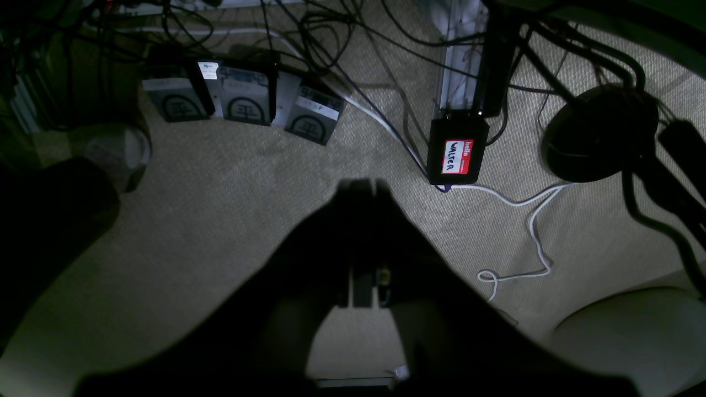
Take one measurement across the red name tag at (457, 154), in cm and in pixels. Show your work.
Actual size ≈ 7.0 cm
Edge pixels: (455, 174), (460, 139)
Size in pixels = sqrt((460 - 455)^2 + (174 - 139)^2) = 35 px
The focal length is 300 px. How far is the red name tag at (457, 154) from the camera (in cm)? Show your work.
Depth = focal length * actual size / size in pixels = 300 * 7.0 / 35 = 60.0 cm
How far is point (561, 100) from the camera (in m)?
0.642
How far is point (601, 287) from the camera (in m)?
1.025
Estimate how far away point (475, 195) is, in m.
0.784
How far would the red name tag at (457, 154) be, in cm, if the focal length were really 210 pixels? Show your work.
Depth = focal length * actual size / size in pixels = 210 * 7.0 / 35 = 42.0 cm
